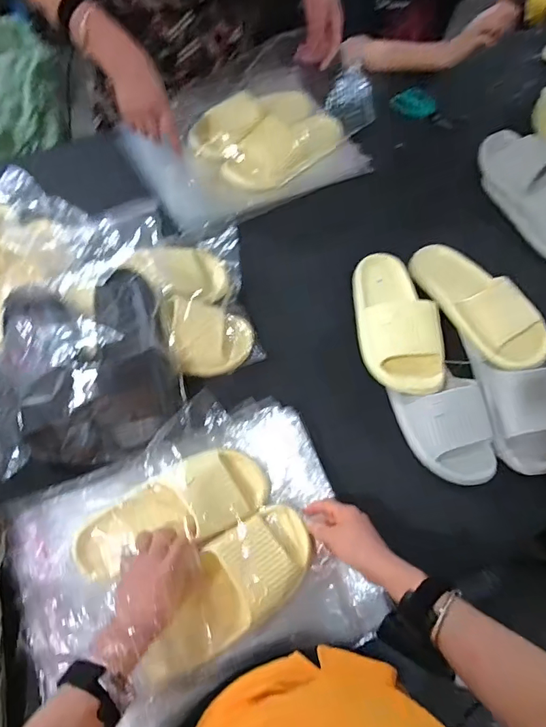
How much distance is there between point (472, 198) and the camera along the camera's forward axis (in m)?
0.96

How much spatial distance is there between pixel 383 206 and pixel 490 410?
0.60m

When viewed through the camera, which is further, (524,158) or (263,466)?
(524,158)

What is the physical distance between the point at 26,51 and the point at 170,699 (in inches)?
56.53

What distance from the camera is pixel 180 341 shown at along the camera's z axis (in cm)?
61.9

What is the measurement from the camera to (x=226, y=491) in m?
0.52

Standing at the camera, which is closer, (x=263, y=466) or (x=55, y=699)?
(x=55, y=699)

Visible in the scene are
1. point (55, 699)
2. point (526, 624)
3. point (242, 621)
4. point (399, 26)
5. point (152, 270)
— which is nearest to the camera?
point (55, 699)

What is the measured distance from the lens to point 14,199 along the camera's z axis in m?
0.72

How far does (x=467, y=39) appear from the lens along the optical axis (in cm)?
101.8

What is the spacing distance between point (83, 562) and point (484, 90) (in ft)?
4.69

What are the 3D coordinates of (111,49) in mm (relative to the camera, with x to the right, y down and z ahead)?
(-255, -484, 711)

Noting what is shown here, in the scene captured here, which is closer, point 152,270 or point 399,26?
point 152,270

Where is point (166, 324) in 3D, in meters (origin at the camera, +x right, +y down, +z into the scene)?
(-0.152, -0.054, 0.614)

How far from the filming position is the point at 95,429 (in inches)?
22.51

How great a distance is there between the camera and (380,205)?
1.08 metres

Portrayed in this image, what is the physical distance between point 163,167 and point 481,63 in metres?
0.98

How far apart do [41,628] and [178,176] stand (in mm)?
740

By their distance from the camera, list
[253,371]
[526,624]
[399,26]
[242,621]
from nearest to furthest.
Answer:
1. [242,621]
2. [253,371]
3. [526,624]
4. [399,26]

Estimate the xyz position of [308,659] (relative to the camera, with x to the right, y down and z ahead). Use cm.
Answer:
(3.5, 29.4, 40.5)

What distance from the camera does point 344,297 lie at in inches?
30.34

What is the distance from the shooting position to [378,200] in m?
1.08

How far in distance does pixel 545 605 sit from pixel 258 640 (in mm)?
704
